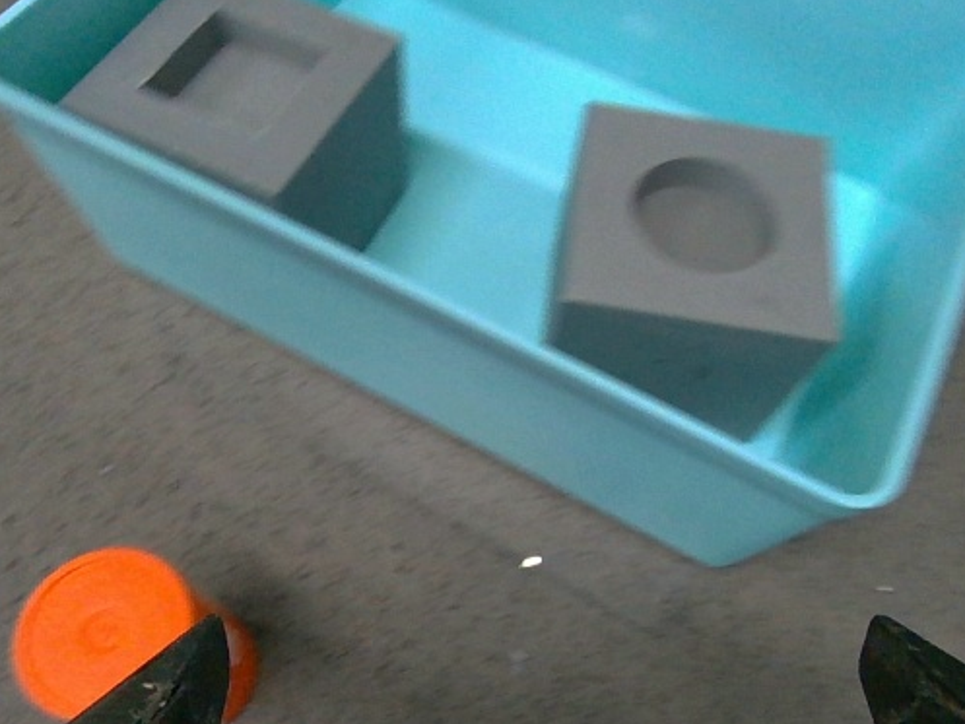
Would pushing the square-recess cube seen at (263, 90) toward the gripper mean moving it leftward in the camera's view?
Answer: no
Sweeping your eyes across from the left edge, would the square-recess cube seen at (263, 90) be seen before or after the midpoint?
Answer: before
